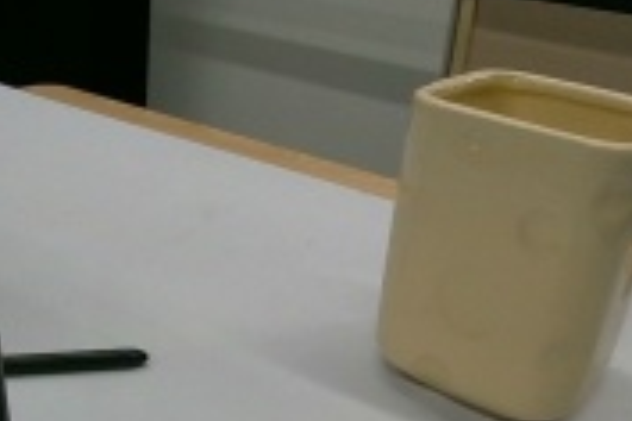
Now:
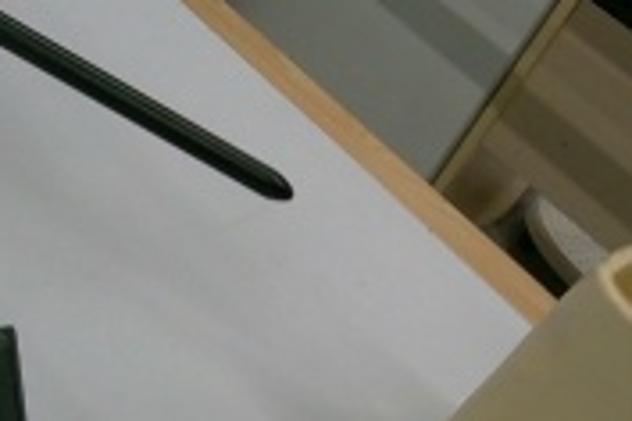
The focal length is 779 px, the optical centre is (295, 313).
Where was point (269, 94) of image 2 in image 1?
[194, 149]
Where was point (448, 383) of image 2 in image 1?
hidden
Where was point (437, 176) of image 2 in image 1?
hidden
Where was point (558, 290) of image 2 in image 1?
hidden
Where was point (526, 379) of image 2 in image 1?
[409, 205]
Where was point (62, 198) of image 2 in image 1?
[31, 263]
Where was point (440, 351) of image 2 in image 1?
hidden
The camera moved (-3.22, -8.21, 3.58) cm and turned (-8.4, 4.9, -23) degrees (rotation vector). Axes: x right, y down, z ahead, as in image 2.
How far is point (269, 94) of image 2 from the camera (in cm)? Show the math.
In image 1: (194, 149)
Lens distortion: small
With the camera's turn undone = (194, 149) rotated by (8.4, -4.9, 23) degrees = (221, -17)
Shift in y = -17 − 94 = -111 px
Pixels from centre = -17 − 313 = -330 px
Depth = (focal length × move down − pixels from centre × move ahead) / shift = (779 × (-8.21) − (-330) × 3.58) / (-111) = (-6395.59 − (-1181.4)) / (-111) = -5214.19 / (-111) = 47.0 cm
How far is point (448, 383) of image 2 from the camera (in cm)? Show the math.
In image 1: hidden, so can't triangulate
Depth ≈ 34.2 cm
